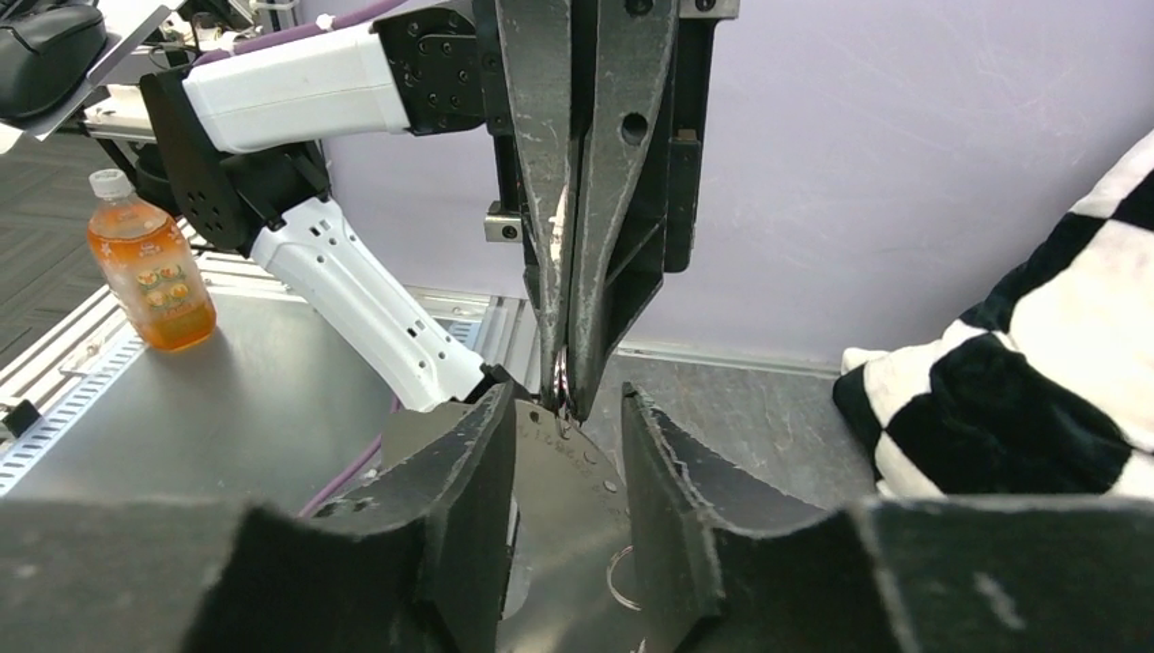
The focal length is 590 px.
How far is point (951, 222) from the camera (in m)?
0.673
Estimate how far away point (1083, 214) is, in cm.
54.1
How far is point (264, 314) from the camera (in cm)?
74.1
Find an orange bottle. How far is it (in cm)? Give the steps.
Location: (147, 265)
Edges: (101, 170), (189, 346)
Size in pixels = √((189 - 101)² + (346 - 170)²) = 197 px
Actual size ≈ 20.4 cm
Distance = focal length · actual size / size in pixels = 590 · 20.4 / 197 = 61.1 cm
